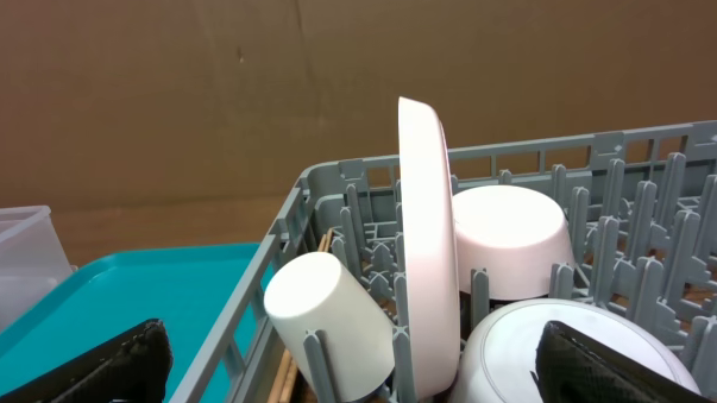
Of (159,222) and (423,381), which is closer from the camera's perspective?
(423,381)

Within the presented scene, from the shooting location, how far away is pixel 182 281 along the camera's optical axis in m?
0.46

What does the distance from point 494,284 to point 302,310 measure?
14.3 centimetres

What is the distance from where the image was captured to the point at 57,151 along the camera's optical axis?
26.86 inches

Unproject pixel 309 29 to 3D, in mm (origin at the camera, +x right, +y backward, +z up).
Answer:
(-69, -538, 242)

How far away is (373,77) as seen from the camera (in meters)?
0.56

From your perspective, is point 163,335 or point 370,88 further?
point 370,88

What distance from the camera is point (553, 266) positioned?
281 millimetres

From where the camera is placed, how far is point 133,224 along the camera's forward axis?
0.65 metres

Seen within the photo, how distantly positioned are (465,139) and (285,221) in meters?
0.34

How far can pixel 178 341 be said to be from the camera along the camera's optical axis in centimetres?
36.9

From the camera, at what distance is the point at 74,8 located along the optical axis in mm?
562

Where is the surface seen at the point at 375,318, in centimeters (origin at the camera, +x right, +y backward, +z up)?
(1.1, -26.2, -7.9)

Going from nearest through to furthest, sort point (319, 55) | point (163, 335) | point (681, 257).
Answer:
point (163, 335) < point (681, 257) < point (319, 55)

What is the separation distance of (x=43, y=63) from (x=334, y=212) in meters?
0.55

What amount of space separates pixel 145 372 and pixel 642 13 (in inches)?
24.99

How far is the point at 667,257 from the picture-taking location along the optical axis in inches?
11.80
